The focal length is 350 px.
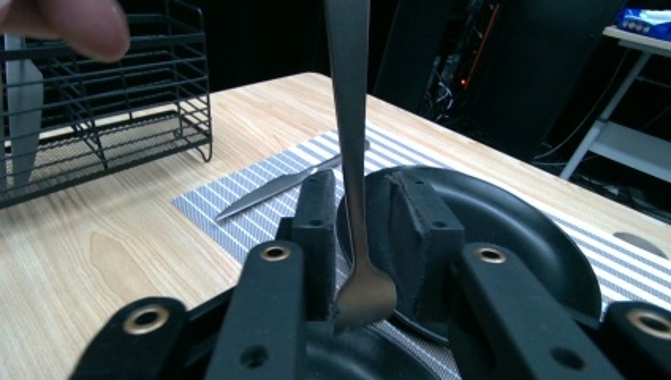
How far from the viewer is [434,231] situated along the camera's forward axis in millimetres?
74

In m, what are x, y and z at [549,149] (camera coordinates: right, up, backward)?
(1.088, 0.203, -1.726)

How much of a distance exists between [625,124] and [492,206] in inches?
66.73

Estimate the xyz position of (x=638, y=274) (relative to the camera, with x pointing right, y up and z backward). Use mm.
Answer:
(283, -79, -318)

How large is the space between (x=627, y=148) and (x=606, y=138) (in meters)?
0.082

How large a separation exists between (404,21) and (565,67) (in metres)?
0.654

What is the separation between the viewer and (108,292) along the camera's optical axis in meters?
0.233

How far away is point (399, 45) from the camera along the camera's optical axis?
4.850 ft

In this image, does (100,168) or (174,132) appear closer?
(100,168)

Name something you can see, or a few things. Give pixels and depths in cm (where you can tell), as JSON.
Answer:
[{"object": "slim metal utensil", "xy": [348, 143]}, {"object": "black plate", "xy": [508, 230], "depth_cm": 32.8}]

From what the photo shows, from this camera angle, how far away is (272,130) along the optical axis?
44.8cm

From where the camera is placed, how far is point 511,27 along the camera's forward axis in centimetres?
163.5

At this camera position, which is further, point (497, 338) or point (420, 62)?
point (420, 62)

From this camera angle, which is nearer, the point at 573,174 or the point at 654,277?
the point at 654,277

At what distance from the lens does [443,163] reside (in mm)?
438

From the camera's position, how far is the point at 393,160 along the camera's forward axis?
42.7cm

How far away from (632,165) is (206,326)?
74.89 inches

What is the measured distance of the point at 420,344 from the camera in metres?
0.232
